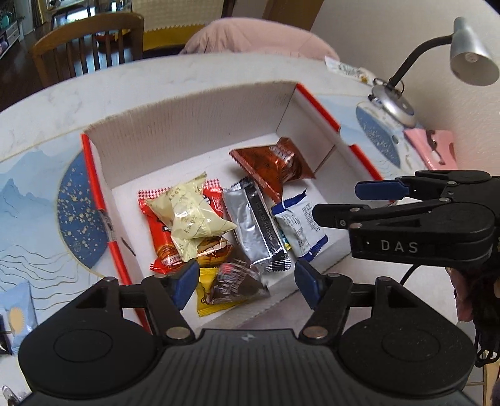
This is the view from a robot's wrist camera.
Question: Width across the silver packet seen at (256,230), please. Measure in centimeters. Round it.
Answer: Somewhere near 5 cm.

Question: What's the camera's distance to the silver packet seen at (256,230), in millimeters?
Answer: That's 258 mm.

